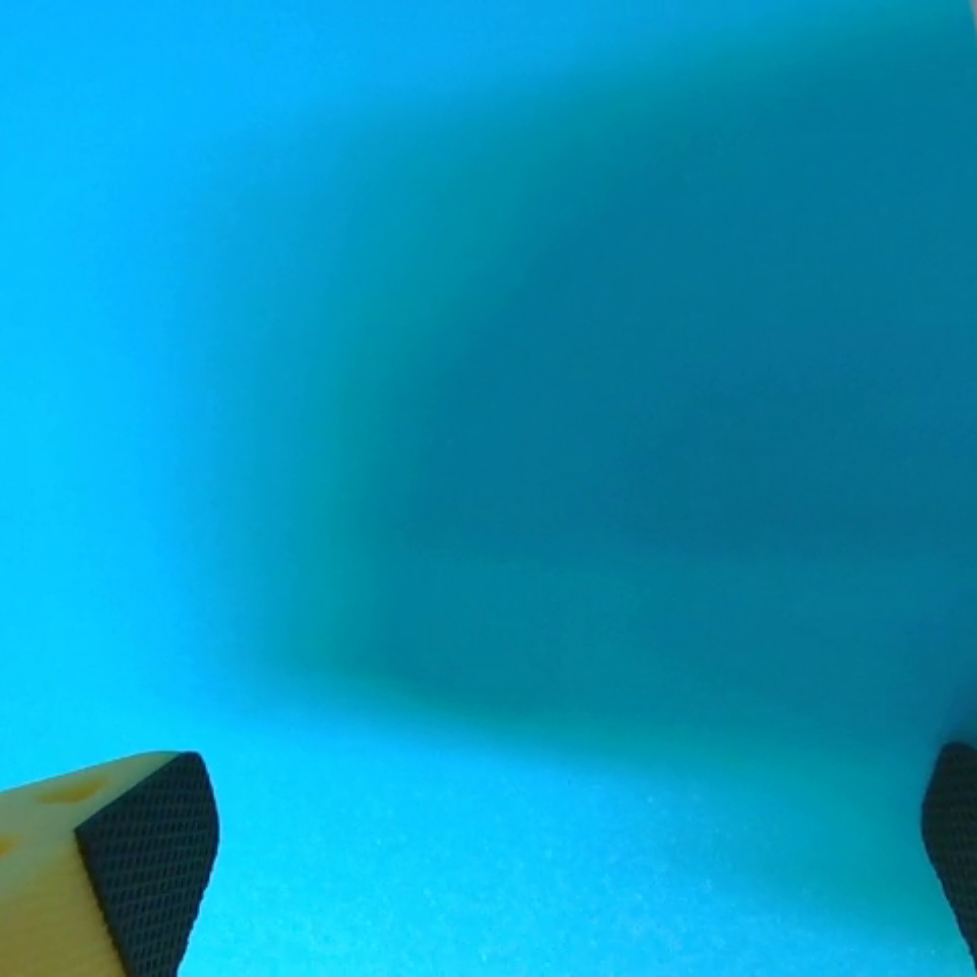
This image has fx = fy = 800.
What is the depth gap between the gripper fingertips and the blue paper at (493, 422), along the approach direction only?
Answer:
2.9 centimeters
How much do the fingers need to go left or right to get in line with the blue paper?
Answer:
left 1.1 centimeters
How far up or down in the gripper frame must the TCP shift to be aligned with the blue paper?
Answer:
up 3.5 centimeters
